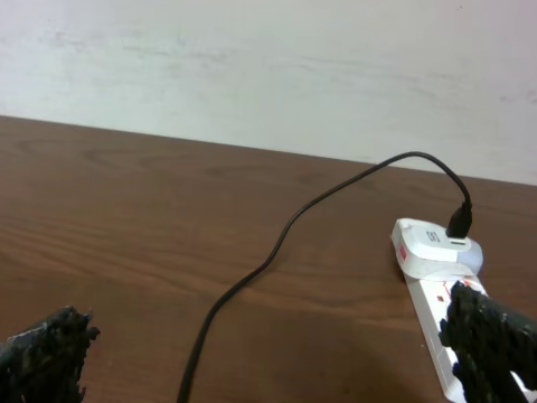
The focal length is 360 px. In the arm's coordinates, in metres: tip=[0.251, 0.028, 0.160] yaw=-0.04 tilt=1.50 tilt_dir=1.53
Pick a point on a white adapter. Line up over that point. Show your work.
White adapter: at (440, 259)
Spot straight below the gripper: below the picture
Offset right in the picture ~ 0.172 m
Offset up in the picture ~ 0.189 m
Picture right, in the arm's axes = (cos(yaw), sin(yaw)) = (cos(-0.04), sin(-0.04)) = (0.999, -0.040)
Picture up, in the arm's axes = (-sin(yaw), cos(yaw)) = (0.040, 0.999)
Move = offset right * picture right + offset up * picture up = 0.172 * (0.999, -0.040) + 0.189 * (0.040, 0.999) = (0.179, 0.182) m
Goal = tip + move = (0.251, 0.028) + (0.179, 0.182) = (0.430, 0.210) m
Length of the move = sqrt(0.179**2 + 0.182**2) = 0.255 m
Lined up before moving (within 0.02 m)? 0.255 >= 0.02, so no
